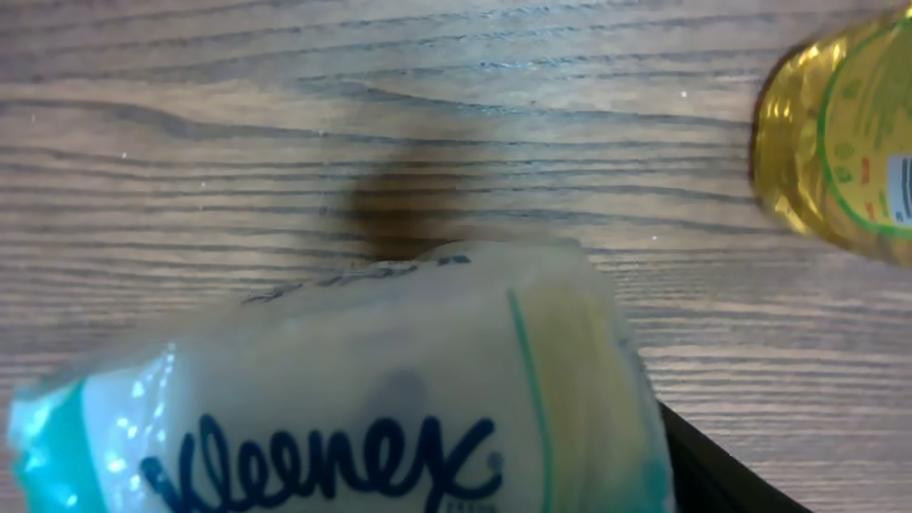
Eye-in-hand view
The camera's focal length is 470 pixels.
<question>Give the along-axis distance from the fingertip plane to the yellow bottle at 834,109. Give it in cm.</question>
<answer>Roughly 4.7 cm ahead of the tips.</answer>
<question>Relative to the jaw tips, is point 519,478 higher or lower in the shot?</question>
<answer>In the shot, point 519,478 appears lower than the jaw tips.</answer>
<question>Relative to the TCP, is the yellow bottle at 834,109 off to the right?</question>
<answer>Yes</answer>
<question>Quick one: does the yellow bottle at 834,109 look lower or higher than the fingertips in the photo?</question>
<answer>In the photo, the yellow bottle at 834,109 appears higher than the fingertips.</answer>
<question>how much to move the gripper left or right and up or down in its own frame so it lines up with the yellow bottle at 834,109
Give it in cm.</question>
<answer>It's 9.4 cm right and 5.5 cm up in the gripper's frame.</answer>
